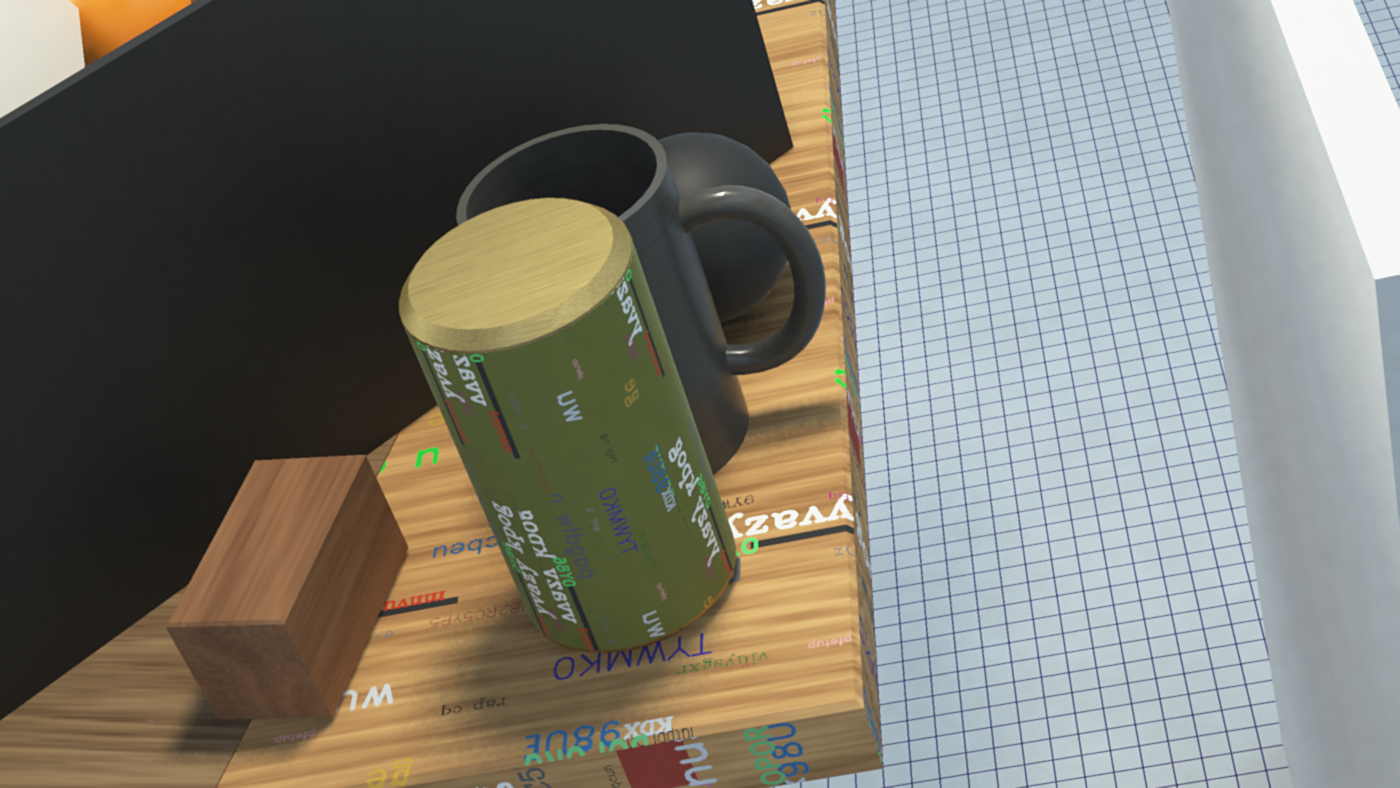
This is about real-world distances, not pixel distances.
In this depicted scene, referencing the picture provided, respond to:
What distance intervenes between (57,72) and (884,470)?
1.03m

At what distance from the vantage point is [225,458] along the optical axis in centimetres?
73.3

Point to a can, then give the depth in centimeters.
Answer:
(571, 422), 60.6 centimeters

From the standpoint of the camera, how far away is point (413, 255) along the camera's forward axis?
75.4 centimetres

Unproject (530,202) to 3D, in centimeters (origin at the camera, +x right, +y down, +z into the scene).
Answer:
(-4.7, -5.3, 63.3)

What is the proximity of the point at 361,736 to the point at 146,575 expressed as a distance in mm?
110

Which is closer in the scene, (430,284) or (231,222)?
(430,284)

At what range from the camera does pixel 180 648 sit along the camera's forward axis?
666 mm

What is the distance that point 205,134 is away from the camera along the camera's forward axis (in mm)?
688

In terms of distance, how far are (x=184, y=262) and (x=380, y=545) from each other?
0.11 m

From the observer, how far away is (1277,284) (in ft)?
2.56

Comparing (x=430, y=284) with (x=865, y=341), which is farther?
(x=865, y=341)

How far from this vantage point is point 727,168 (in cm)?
74.1

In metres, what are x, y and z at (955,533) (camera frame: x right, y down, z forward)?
(0.181, 0.099, 1.612)

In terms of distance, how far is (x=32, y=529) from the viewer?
0.70 m

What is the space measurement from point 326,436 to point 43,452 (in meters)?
0.10

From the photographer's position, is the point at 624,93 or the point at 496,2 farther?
the point at 624,93

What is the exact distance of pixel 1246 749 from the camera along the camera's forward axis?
1395 millimetres
